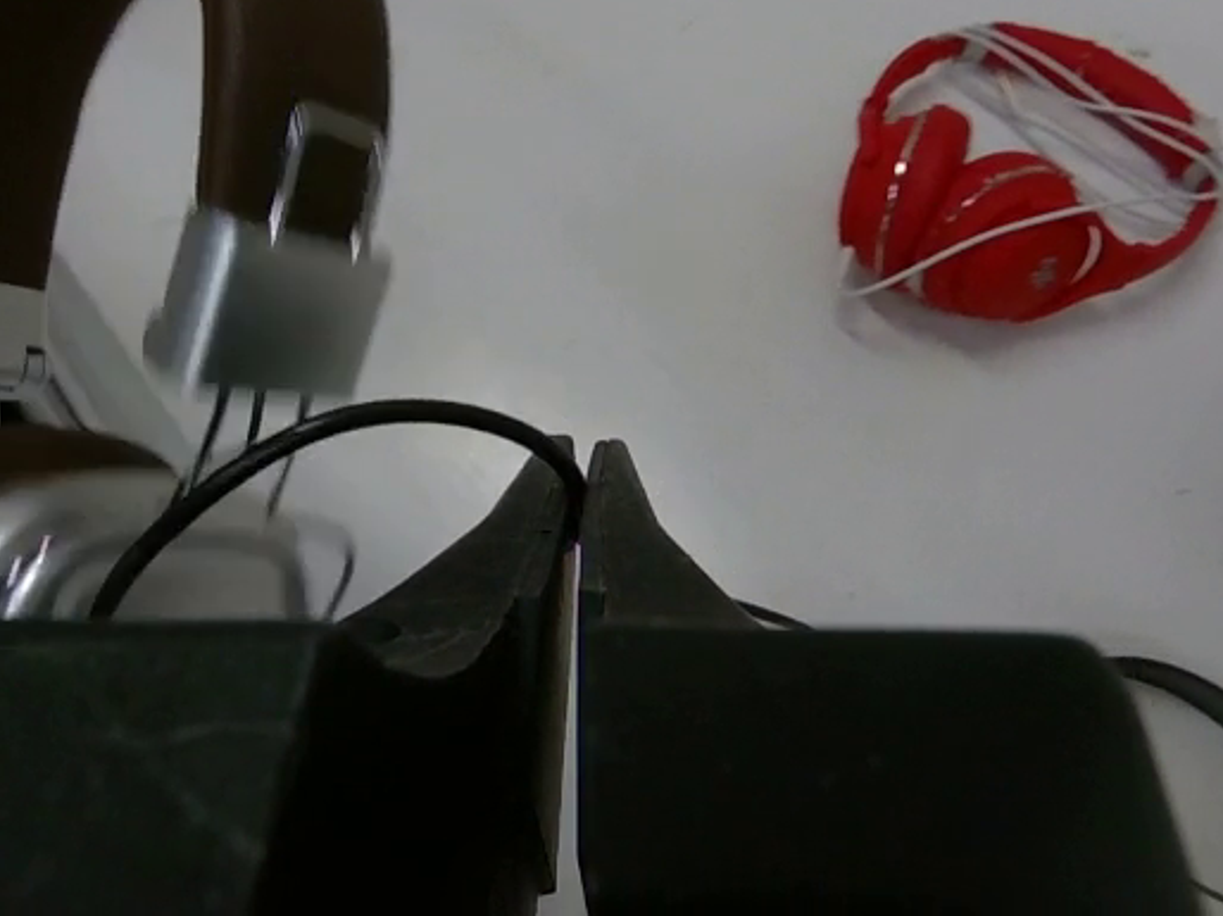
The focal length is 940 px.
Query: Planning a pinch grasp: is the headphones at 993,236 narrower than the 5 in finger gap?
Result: No
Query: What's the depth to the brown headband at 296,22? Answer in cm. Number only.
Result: 13.9
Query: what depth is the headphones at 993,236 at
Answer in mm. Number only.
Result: 413
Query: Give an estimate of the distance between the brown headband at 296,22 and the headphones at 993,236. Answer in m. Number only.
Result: 0.348
